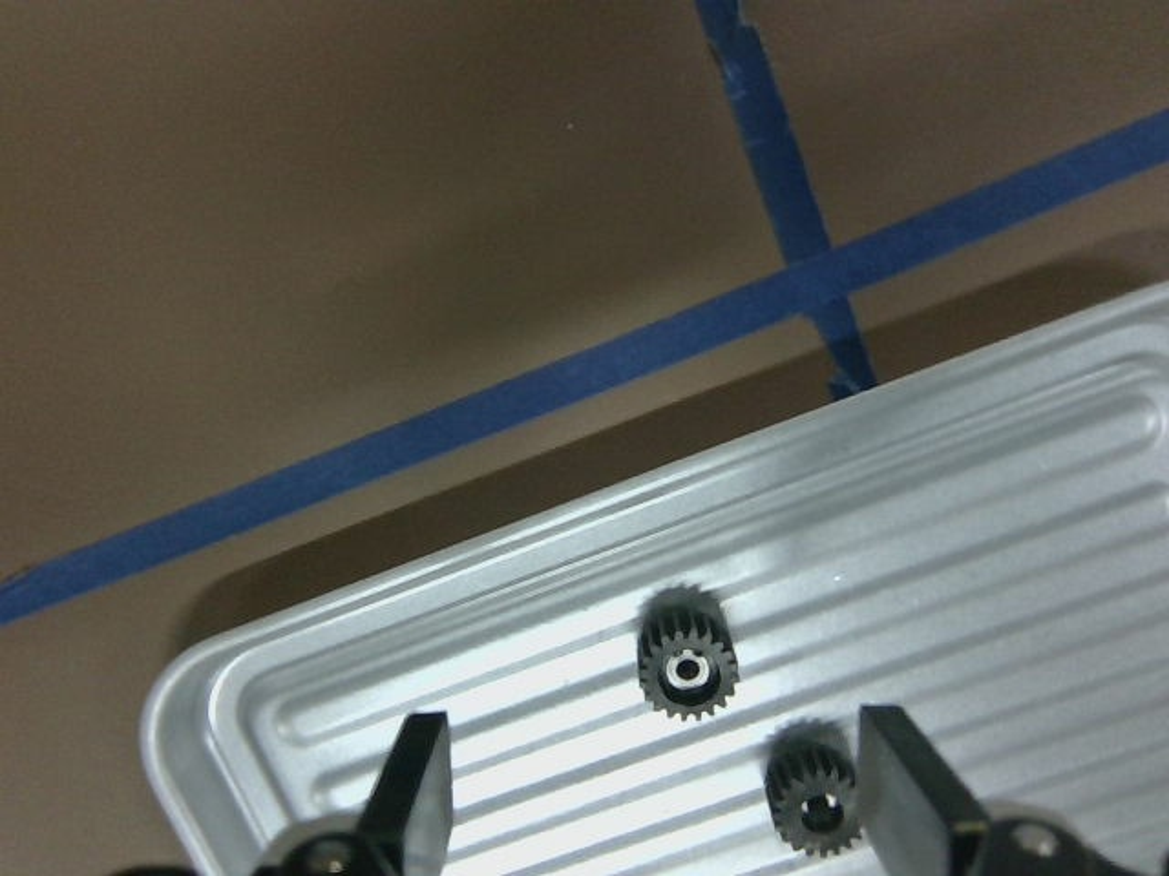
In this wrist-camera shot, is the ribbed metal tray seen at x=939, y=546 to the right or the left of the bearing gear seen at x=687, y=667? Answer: right
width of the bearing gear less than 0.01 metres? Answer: no
